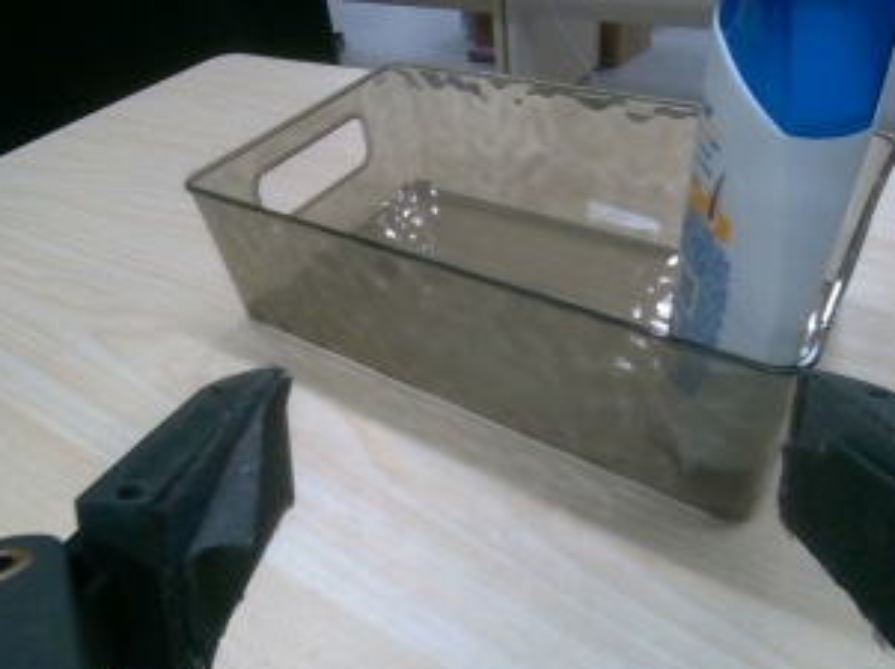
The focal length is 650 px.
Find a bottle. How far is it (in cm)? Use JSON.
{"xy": [801, 52], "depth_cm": 13.4}
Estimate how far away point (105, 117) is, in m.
0.56
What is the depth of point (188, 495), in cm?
6.8
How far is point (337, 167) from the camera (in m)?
0.45
